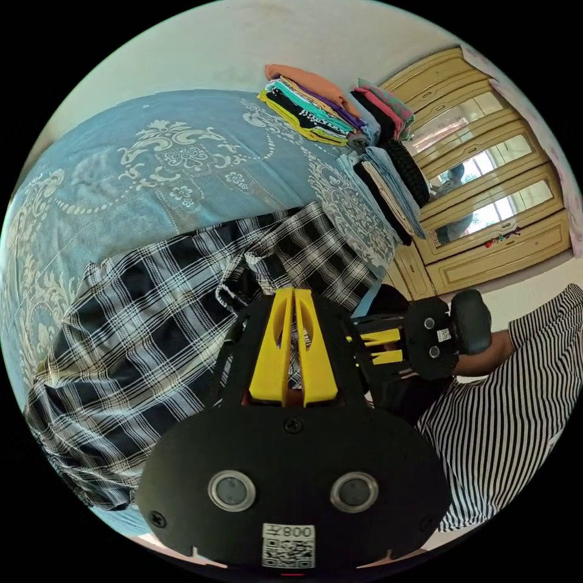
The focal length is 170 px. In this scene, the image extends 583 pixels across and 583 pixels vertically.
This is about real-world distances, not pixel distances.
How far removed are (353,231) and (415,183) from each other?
72.4 centimetres

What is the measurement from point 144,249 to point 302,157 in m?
0.574

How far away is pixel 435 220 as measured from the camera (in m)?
1.222

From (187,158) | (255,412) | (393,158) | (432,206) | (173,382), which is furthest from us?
(432,206)

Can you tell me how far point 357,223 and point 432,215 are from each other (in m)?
1.372

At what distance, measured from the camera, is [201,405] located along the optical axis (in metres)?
0.202

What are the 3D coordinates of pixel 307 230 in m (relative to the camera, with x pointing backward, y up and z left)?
(-0.395, 0.161, -0.031)

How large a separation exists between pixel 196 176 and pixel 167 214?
0.119 metres

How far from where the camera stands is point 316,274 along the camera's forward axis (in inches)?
14.67

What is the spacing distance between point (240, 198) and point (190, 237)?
5.89 inches

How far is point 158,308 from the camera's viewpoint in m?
0.205

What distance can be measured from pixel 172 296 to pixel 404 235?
33.01 inches

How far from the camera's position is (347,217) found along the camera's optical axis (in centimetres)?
51.3

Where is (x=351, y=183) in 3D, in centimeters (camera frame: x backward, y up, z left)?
(-61.8, 48.6, -24.6)

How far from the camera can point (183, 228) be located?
254 millimetres

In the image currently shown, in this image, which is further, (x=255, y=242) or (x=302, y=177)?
(x=302, y=177)

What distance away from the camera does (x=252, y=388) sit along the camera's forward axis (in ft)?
0.210

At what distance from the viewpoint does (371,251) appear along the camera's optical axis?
53.0 cm

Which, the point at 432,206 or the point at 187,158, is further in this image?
the point at 432,206

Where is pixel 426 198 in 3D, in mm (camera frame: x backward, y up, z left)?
(-758, 605, -802)

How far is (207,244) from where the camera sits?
0.262 meters

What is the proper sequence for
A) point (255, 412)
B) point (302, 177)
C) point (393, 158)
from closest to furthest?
point (255, 412)
point (302, 177)
point (393, 158)
